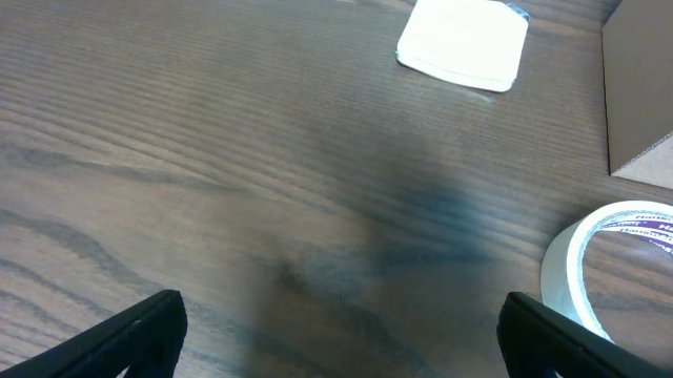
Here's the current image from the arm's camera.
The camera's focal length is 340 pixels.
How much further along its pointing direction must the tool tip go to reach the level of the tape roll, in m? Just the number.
0.076
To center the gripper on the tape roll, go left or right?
right
